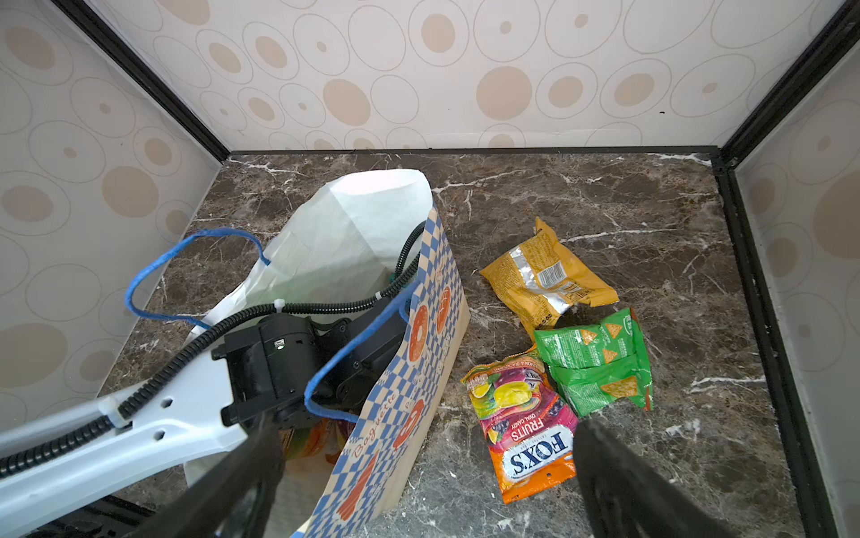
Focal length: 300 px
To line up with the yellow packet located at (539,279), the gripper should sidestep right.
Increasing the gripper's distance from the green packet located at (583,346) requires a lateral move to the left.
